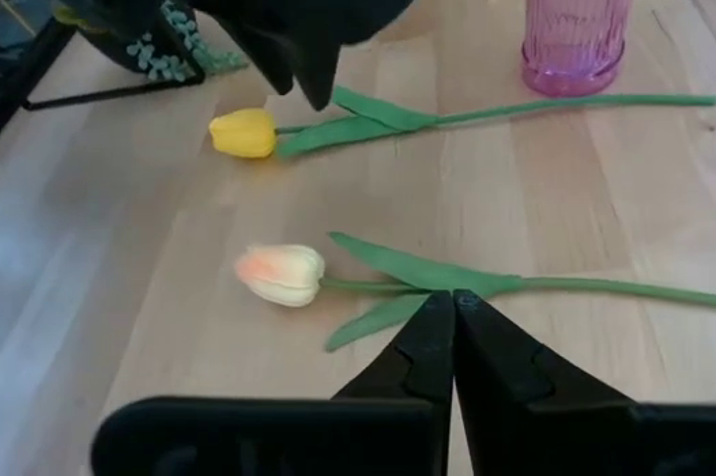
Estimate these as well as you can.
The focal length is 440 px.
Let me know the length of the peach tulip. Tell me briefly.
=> 47 mm.
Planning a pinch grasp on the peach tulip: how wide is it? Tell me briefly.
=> I'd say 31 mm.
